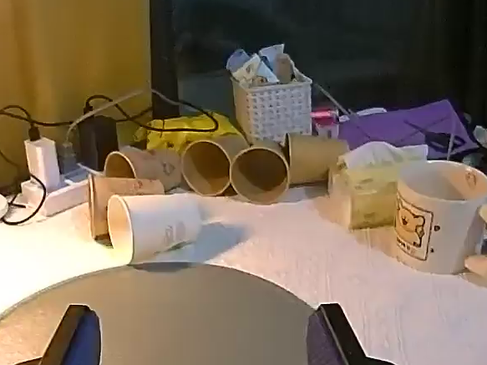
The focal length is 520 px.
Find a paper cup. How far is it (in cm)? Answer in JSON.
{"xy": [147, 227], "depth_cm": 50.1}
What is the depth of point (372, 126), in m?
0.729
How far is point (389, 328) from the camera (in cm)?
39.9
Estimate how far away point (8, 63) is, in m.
0.640
